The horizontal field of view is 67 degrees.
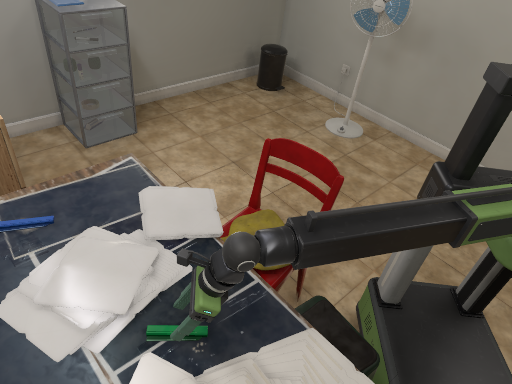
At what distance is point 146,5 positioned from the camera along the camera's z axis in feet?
9.135

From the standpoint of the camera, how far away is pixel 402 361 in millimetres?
1416

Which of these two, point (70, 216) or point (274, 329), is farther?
point (70, 216)

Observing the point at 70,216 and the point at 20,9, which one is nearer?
the point at 70,216

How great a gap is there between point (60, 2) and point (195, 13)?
1152 mm

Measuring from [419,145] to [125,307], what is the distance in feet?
9.509

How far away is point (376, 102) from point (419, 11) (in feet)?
2.552

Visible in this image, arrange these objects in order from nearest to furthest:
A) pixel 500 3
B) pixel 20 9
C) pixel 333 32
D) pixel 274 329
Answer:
1. pixel 274 329
2. pixel 20 9
3. pixel 500 3
4. pixel 333 32

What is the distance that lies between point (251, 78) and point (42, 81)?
192.8cm

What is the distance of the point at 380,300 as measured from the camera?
159.8 centimetres

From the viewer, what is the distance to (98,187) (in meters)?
1.278

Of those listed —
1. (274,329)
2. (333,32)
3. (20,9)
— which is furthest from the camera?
(333,32)

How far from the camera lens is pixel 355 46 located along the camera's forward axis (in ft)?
10.889

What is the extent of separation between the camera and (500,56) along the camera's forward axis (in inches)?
100.82

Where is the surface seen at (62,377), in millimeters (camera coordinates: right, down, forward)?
(-407, 390, 810)

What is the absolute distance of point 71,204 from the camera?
1202 millimetres

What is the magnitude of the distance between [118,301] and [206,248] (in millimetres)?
287

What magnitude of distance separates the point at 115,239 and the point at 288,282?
108.2 centimetres

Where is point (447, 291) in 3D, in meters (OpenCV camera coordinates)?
(0.844, 0.439, 1.696)

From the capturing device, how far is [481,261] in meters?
1.531

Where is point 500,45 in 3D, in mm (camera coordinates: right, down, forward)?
(1612, -966, 2538)

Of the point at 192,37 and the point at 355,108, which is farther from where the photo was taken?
the point at 355,108

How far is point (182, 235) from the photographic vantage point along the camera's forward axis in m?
1.149
